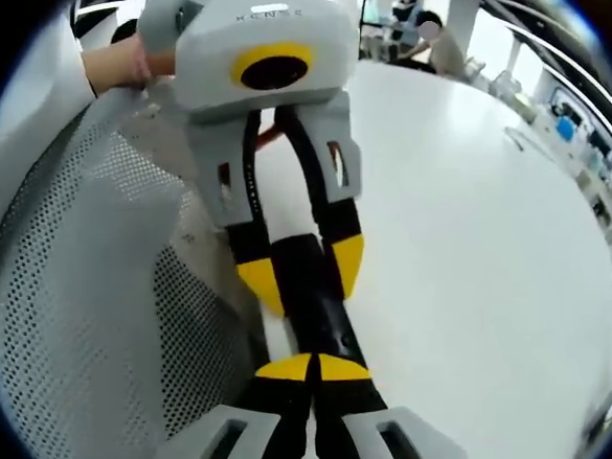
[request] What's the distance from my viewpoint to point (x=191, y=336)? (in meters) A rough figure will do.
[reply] 0.13 m
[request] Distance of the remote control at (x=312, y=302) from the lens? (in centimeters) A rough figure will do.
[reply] 12 cm
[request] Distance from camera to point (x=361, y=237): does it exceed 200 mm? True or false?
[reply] False
